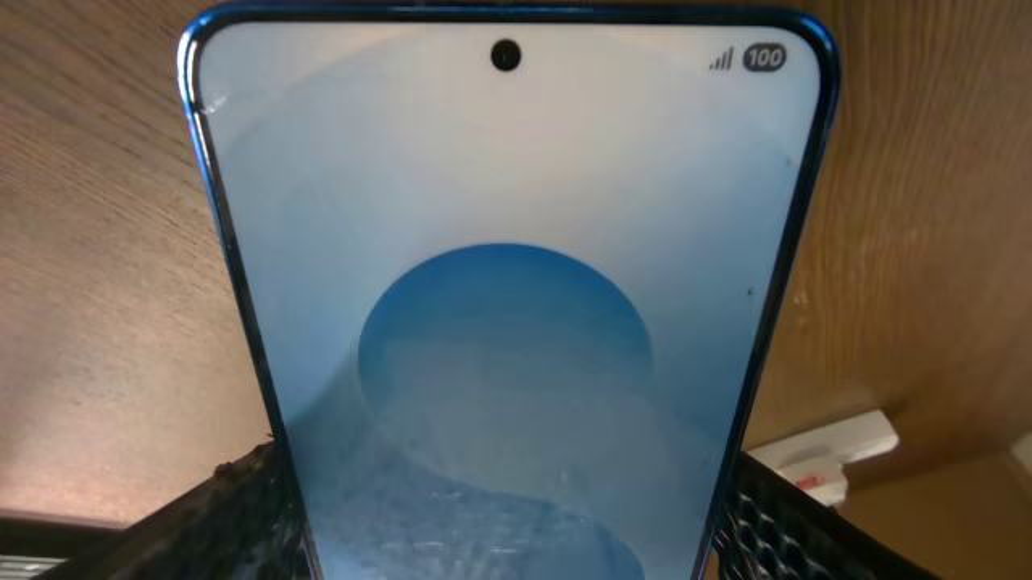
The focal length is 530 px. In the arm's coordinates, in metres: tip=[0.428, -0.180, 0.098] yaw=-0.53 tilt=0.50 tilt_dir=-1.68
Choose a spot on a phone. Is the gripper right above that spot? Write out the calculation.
Phone: at (510, 176)
Spot straight below the gripper: (511, 476)
Error right in the picture: about 0.005 m
Error up in the picture: about 0.051 m
Picture right, in the arm's axes = (cos(yaw), sin(yaw)) = (cos(-0.53), sin(-0.53)) = (0.863, -0.506)
Picture up, in the arm's axes = (-sin(yaw), cos(yaw)) = (0.506, 0.863)
Move = error right * picture right + error up * picture up = 0.005 * (0.863, -0.506) + 0.051 * (0.506, 0.863) = (0.030, 0.041) m
Goal = tip + move = (0.428, -0.180) + (0.030, 0.041) = (0.458, -0.139) m
Length of the move = sqrt(0.030^2 + 0.041^2) = 0.051 m
Lined up (within 0.02 m)? 0.051 >= 0.02, so no
